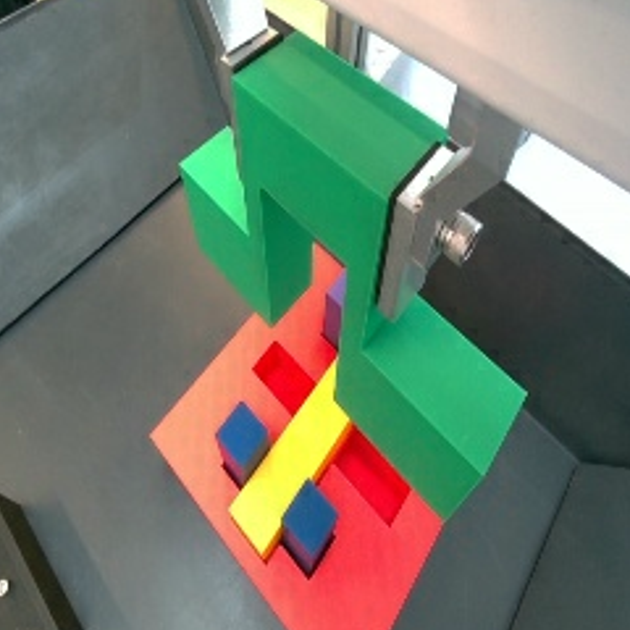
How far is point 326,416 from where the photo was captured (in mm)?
354

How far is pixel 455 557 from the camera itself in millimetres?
393

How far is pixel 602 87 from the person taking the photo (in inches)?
2.32

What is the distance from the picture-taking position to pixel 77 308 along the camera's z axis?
0.477 m

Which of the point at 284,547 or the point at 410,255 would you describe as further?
the point at 284,547

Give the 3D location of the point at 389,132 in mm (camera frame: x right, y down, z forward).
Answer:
(22, -40, 120)

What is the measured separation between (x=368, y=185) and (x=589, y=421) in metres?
0.405

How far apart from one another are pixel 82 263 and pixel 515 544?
54.0cm

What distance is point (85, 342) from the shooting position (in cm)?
46.0

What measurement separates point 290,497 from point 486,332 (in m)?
0.259

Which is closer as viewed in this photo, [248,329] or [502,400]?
[502,400]

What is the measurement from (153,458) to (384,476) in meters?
0.233

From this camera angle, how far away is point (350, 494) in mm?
357

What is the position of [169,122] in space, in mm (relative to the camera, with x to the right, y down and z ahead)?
(-199, -198, 547)

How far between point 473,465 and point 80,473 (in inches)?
15.79

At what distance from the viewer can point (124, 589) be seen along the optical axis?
1.199ft

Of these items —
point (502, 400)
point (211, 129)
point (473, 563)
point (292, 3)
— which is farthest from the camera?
point (292, 3)

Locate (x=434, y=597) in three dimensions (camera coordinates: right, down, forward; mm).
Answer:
(109, 194, 378)

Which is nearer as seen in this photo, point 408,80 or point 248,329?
point 248,329

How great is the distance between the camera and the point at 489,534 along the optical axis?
40.2cm

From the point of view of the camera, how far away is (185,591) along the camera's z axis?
36.8 centimetres

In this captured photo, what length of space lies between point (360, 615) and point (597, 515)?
0.236 metres

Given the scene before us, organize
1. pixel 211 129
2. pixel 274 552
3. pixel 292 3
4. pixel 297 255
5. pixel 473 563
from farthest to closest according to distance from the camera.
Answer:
pixel 292 3
pixel 211 129
pixel 473 563
pixel 274 552
pixel 297 255
